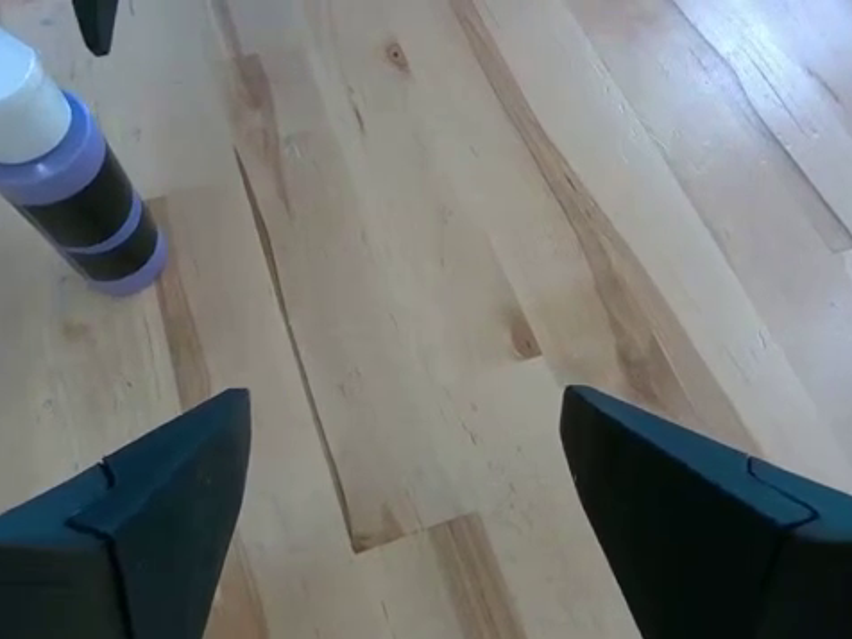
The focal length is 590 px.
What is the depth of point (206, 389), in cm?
21.0
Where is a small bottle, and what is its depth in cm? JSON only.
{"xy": [40, 153], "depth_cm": 15.2}
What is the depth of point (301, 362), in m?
0.214
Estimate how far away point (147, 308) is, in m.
0.221
